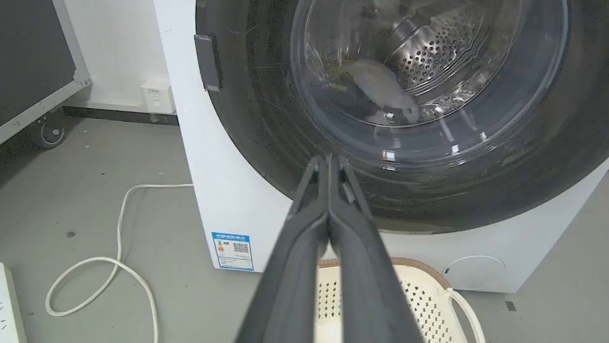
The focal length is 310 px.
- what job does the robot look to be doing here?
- It looks like a laundry task at a front-loading washing machine.
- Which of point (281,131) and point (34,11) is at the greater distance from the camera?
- point (34,11)
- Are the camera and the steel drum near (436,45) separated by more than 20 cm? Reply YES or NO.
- YES
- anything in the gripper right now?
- No, the gripper fingers look closed together and aren't visibly holding anything.
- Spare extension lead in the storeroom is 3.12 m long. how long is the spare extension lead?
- The spare extension lead is 3.12 m long.
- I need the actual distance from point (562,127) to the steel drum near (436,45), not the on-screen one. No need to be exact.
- 17 cm
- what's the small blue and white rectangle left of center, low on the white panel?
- It's a printed label or sticker with what looks like a QR code on it.
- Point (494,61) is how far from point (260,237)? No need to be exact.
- 46 cm
